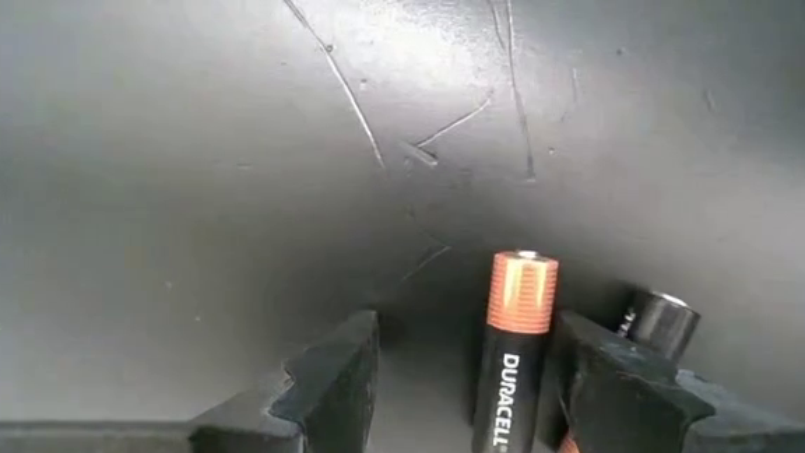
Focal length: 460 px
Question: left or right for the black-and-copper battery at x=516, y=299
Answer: right

